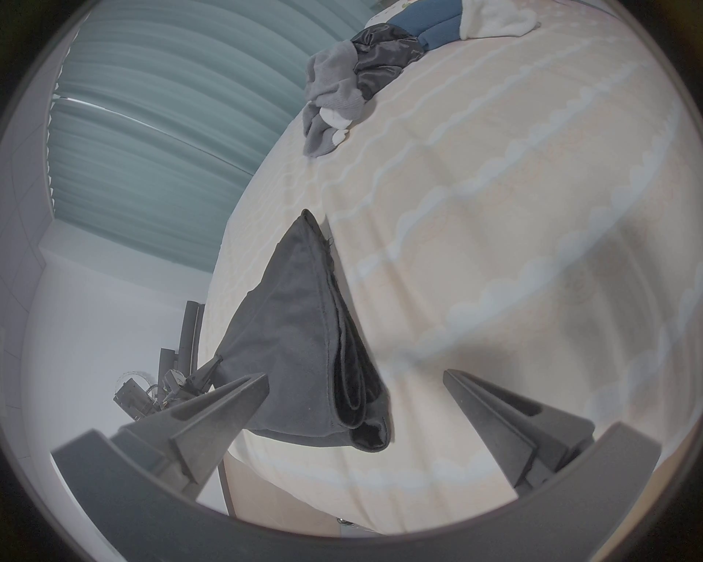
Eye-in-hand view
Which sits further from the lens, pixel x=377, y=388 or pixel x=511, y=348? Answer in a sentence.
Pixel x=377, y=388, it's more distant.
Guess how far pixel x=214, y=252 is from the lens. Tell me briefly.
Depth: 78.9 inches.
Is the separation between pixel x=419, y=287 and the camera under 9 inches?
Yes
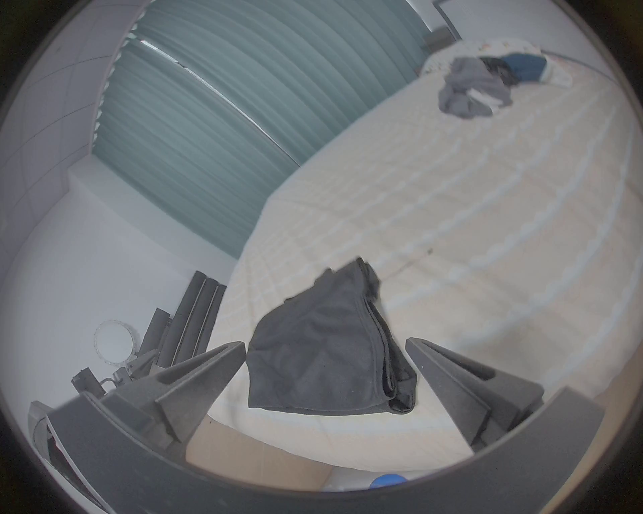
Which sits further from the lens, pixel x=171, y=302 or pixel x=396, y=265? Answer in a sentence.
Pixel x=171, y=302, it's more distant.
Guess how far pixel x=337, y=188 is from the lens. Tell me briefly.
Depth: 20.9 inches.
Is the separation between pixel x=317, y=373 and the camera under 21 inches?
Yes
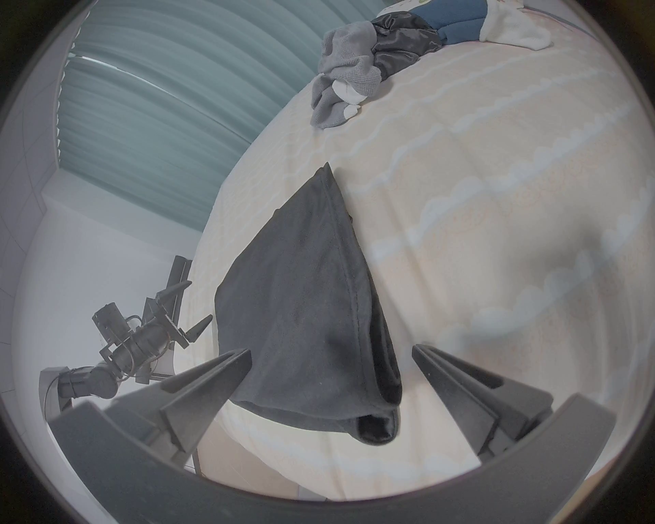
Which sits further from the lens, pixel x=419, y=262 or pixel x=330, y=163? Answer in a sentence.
Pixel x=330, y=163, it's more distant.
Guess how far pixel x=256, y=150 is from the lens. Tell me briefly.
Depth: 28.8 inches.
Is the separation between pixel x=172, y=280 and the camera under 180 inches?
Yes
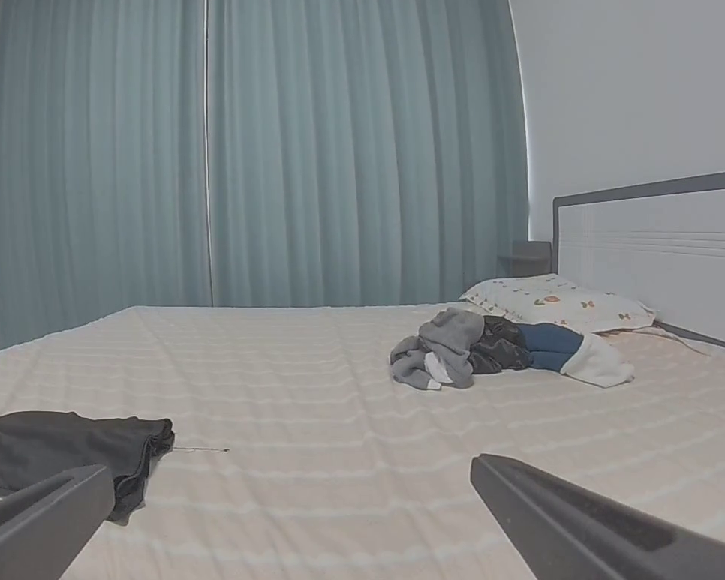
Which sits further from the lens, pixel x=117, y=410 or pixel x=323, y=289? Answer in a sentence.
Pixel x=323, y=289, it's more distant.
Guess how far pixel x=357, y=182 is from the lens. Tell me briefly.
Depth: 76.0 inches.
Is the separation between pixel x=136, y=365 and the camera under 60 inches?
Yes
